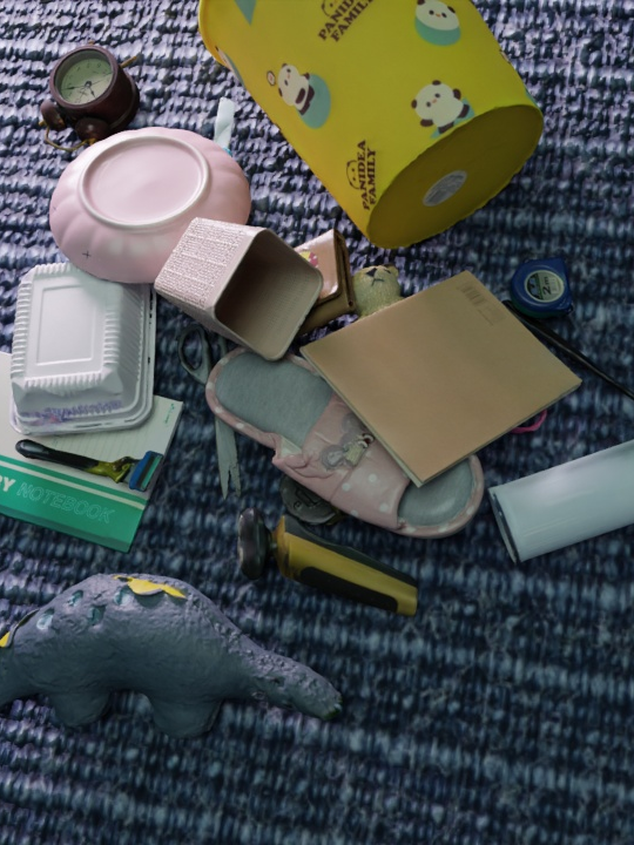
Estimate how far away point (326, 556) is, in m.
0.877
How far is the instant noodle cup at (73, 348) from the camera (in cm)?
100.2
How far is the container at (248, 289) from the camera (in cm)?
93.8
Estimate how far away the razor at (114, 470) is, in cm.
98.0
